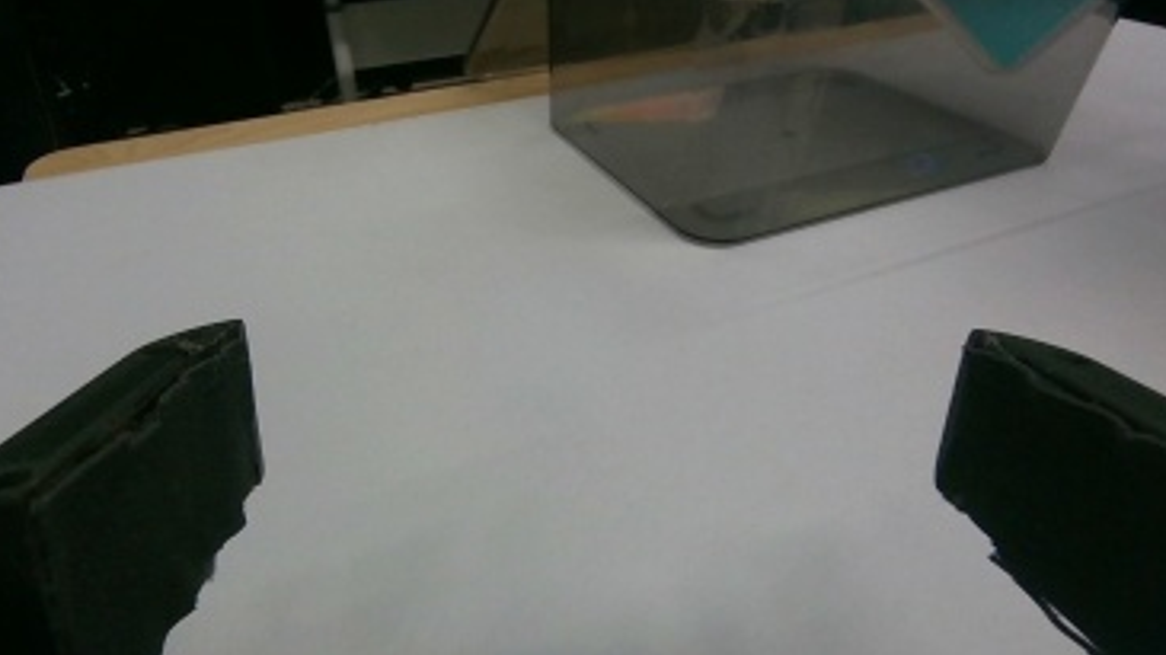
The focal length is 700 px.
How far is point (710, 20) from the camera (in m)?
0.247
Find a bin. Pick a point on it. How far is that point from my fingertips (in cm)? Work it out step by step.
Where the fingertips would meet: pixel (592, 372), depth: about 11.4 cm
Bin: pixel (816, 100), depth: about 26.7 cm
Ahead = object depth - fingertip depth = 26.7 - 11.4 = 15.3 cm
Right of the fingertips: about 9.9 cm
Down from the fingertips: about -9.5 cm
Total distance = sqrt(ahead^2 + right^2 + down^2) = sqrt(15.3^2 + 9.9^2 + (-9.5)^2) = 20.6 cm
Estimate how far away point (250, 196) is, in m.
0.340
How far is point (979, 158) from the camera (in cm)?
32.8
